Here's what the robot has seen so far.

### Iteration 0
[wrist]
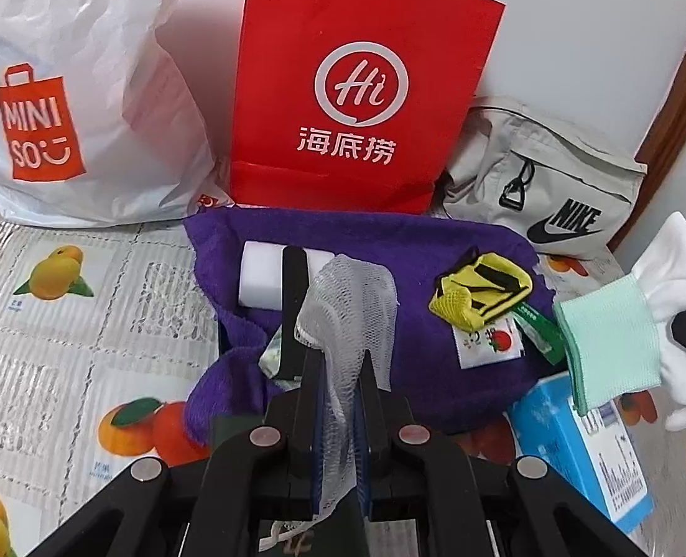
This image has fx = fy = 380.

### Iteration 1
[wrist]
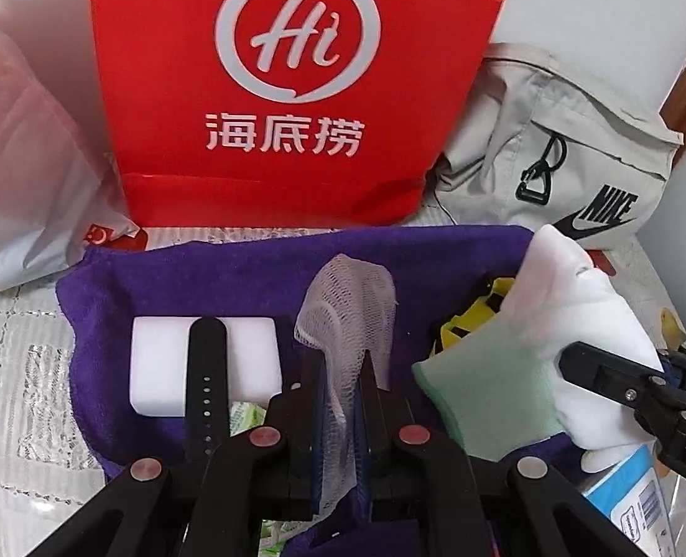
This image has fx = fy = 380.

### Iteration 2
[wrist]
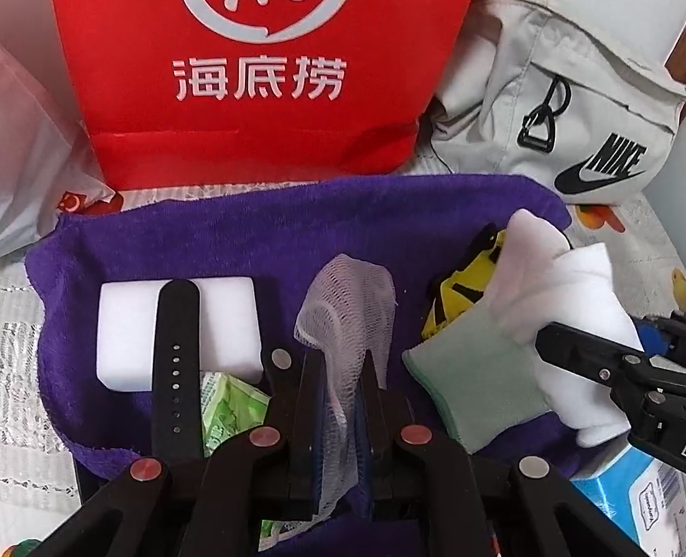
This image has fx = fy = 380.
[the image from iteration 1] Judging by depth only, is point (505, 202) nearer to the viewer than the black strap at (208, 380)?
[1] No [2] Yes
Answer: 1

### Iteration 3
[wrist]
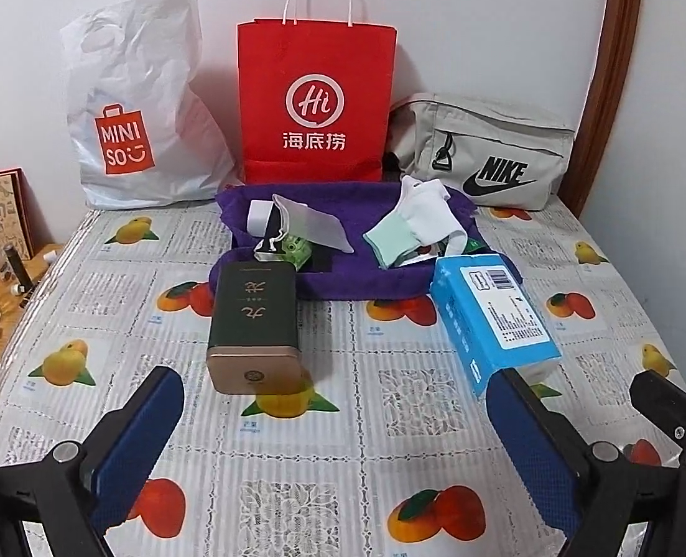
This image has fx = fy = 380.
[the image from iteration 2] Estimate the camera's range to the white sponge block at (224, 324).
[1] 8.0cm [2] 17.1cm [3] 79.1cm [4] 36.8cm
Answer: 2

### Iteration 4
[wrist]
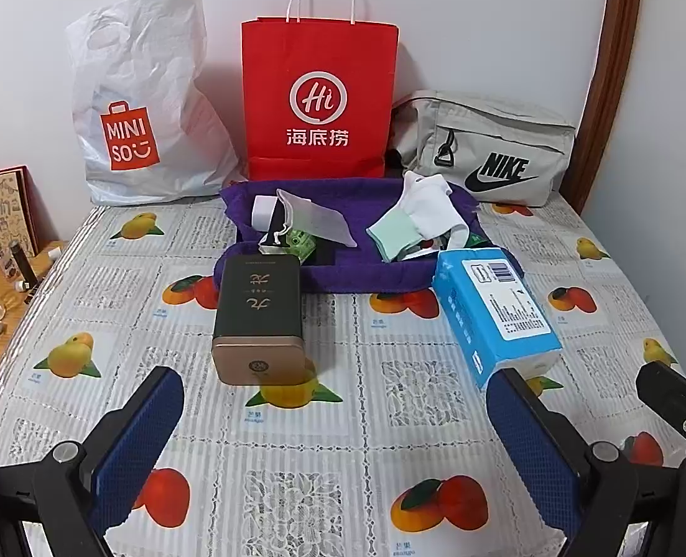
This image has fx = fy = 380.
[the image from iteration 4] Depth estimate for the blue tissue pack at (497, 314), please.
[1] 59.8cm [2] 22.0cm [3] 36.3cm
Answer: 3
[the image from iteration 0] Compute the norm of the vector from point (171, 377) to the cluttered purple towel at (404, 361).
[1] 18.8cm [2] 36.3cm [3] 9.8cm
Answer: 1
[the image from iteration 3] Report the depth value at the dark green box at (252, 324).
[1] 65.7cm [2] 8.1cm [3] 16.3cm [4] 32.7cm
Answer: 4
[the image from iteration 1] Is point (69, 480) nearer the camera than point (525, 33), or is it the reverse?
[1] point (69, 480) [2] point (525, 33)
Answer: 1
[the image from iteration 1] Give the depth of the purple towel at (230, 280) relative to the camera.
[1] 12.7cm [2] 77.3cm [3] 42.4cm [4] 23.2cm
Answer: 4
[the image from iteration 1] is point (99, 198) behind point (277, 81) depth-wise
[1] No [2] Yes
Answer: 2
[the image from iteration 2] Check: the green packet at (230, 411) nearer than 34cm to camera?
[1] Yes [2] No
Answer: 1
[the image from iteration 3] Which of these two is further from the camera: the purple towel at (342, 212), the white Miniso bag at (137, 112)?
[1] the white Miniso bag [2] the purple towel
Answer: 2
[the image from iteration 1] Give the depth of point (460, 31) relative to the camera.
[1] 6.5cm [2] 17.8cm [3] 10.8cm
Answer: 2
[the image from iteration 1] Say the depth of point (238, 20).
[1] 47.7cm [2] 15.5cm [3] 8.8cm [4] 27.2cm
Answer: 2
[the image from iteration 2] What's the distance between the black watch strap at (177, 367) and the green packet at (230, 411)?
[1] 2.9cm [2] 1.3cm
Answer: 1
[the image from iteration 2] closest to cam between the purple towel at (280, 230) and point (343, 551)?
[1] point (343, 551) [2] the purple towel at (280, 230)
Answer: 1
